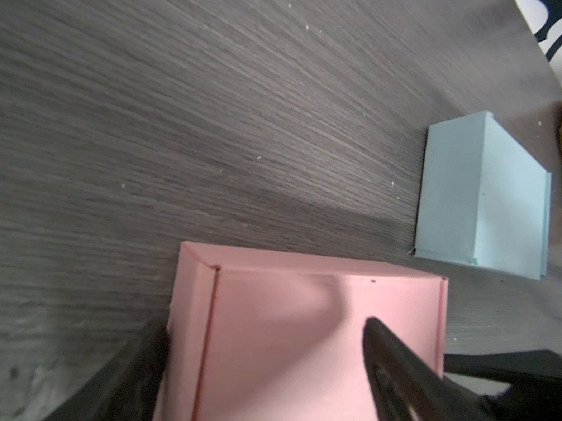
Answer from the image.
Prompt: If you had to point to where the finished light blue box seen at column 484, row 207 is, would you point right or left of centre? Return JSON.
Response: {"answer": "right"}

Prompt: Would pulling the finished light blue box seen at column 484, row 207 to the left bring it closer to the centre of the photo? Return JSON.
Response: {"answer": "yes"}

